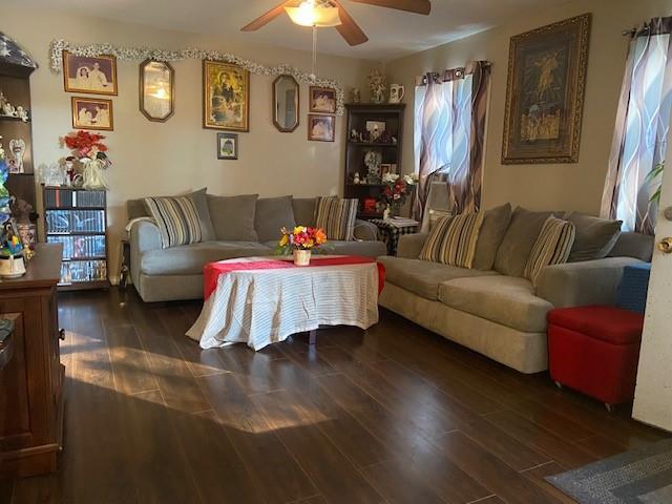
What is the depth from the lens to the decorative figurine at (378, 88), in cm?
584.0
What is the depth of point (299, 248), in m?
3.59
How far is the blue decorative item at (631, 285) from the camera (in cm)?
292.3
